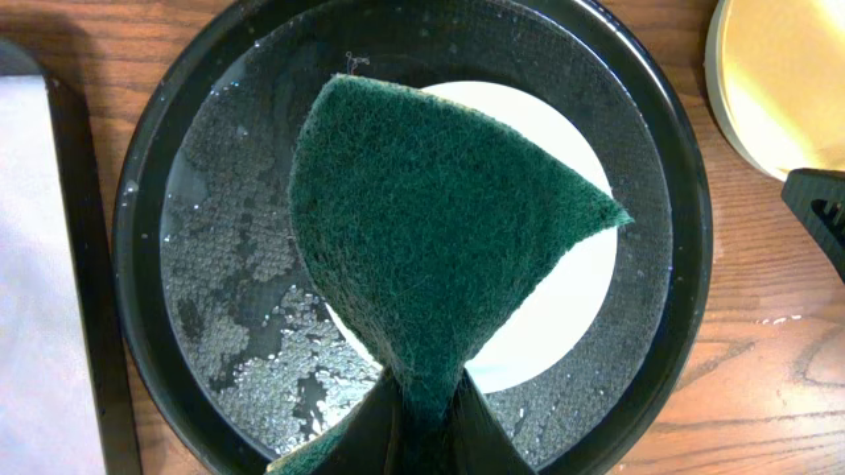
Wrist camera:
| the dark green sponge grip opening | 5.8 centimetres |
| the dark green sponge distance from lens | 8.2 centimetres |
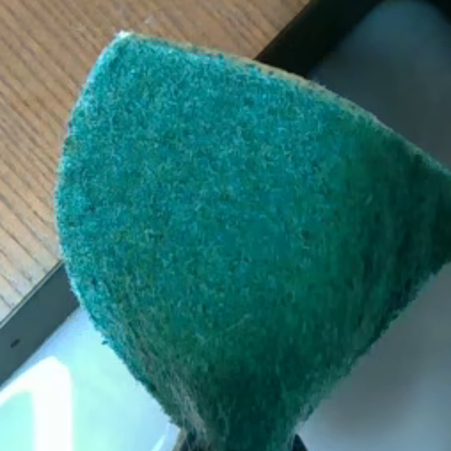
| the dark green sponge near (263, 221) distance from lens | 8.0 centimetres |
